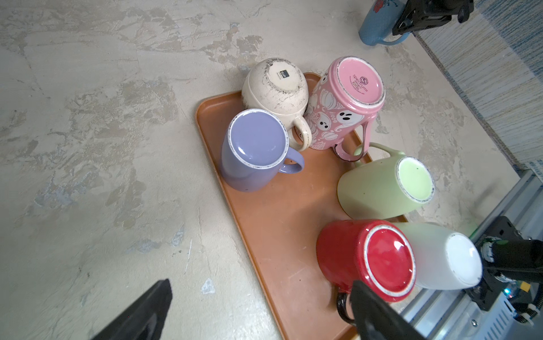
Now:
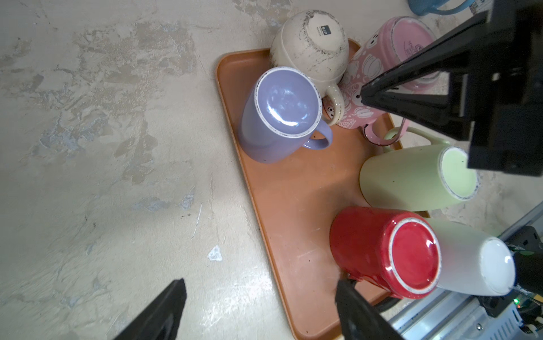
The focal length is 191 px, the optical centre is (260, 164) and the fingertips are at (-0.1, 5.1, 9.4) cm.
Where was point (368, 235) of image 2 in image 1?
[347, 247]
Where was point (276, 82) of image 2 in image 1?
[246, 123]
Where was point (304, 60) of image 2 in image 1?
[269, 100]
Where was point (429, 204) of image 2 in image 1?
[397, 210]
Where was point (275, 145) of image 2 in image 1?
[253, 176]
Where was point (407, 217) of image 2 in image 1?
[377, 225]
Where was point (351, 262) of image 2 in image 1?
[338, 275]
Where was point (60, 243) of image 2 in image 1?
[55, 298]
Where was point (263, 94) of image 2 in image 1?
[235, 135]
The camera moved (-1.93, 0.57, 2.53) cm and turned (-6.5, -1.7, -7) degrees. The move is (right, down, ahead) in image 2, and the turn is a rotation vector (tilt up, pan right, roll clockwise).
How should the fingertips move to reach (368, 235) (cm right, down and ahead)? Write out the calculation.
In image 1: (347, 247)
Lens distortion: small
Corrected for the turn = (347, 247) rotated by (6.5, 1.7, 7) degrees = (341, 233)
Shift in x = 341 − 368 = -27 px
Pixels from centre = 341 − 260 = 81 px
Depth = (focal length × move right − pixels from centre × move ahead) / shift = (191 × (-1.93) − 81 × 2.53) / (-27) = (-368.63 − 204.93) / (-27) = -573.56 / (-27) = 21.2 cm
Right of the camera ≈ 12.1 cm
Down from the camera ≈ 7.5 cm
From the fingertips = (right, down, depth) − fingertips = (12.1, 7.5, 21.2) − (-0.1, 5.1, 9.4) = (12.2, 2.4, 11.8) cm
Between the fingers? no
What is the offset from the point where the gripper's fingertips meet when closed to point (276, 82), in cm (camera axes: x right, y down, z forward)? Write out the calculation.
In image 1: (246, 123)
Lens distortion: small
Corrected for the turn = (246, 123) rotated by (6.5, 1.7, 7) degrees = (258, 99)
Shift in x = 258 − 276 = -18 px
Pixels from centre = 258 − 260 = -2 px
Depth = (focal length × move right − pixels from centre × move ahead) / shift = (191 × (-1.93) − (-2) × 2.53) / (-18) = (-368.63 − (-5.06)) / (-18) = -363.57 / (-18) = 20.2 cm
Right of the camera ≈ 1.7 cm
Down from the camera ≈ -8.1 cm
From the fingertips = (right, down, depth) − fingertips = (1.7, -8.1, 20.2) − (-0.1, 5.1, 9.4) = (1.8, -13.2, 10.8) cm
Between the fingers? no
